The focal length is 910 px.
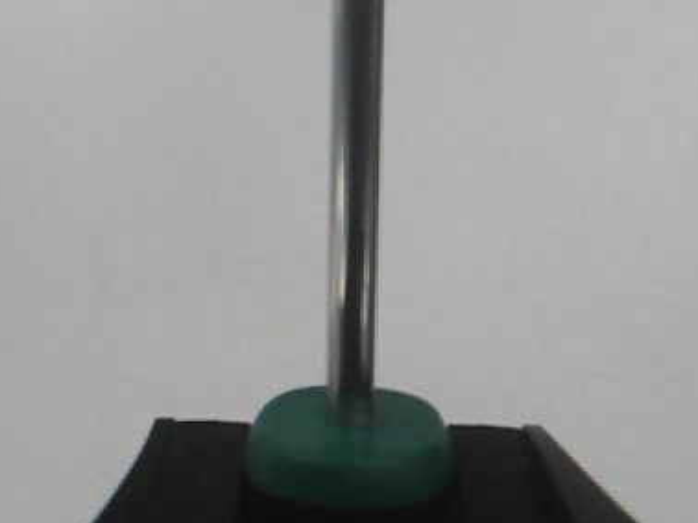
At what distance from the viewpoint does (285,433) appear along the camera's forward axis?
4.17 inches

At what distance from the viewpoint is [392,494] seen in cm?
10.0

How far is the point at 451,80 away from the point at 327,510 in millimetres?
213

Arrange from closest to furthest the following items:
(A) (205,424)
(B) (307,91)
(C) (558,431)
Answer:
1. (A) (205,424)
2. (C) (558,431)
3. (B) (307,91)

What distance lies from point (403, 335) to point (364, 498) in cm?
18.2

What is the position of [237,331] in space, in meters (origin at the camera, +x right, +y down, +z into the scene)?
(-0.035, 0.022, 0.286)

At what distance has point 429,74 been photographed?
292 mm

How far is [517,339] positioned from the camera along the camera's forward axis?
0.278 meters

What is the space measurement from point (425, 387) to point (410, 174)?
0.067 meters

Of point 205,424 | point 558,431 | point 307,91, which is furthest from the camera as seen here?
point 307,91

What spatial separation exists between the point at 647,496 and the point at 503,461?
180mm

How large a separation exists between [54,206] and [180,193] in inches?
1.62

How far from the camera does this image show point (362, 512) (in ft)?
0.326

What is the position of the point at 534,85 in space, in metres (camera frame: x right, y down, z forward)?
(0.059, -0.056, 0.288)

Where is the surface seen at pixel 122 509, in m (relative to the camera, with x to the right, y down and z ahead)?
(-0.023, 0.025, 0.093)

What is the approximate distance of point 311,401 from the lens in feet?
0.375

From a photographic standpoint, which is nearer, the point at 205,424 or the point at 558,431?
the point at 205,424

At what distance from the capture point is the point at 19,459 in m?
0.286

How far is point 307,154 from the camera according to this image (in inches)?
11.48

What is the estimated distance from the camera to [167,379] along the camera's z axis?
286 millimetres

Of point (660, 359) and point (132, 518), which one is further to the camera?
point (660, 359)

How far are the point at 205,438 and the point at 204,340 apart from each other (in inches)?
7.07
